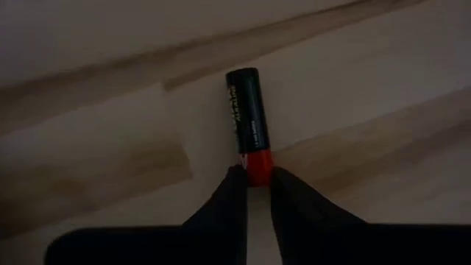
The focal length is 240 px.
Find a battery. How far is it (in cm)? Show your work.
Location: (243, 79)
Edge pixels: (241, 68), (259, 185)
Apparent size = √((259 − 241)² + (185 − 68)²) = 118 px
Real size ≈ 4.8 cm
Distance = focal length × real size ÷ apparent size = 240 × 4.8 ÷ 118 = 9.8 cm
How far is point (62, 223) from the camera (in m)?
0.109
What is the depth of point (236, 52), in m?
0.110
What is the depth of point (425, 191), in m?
0.116
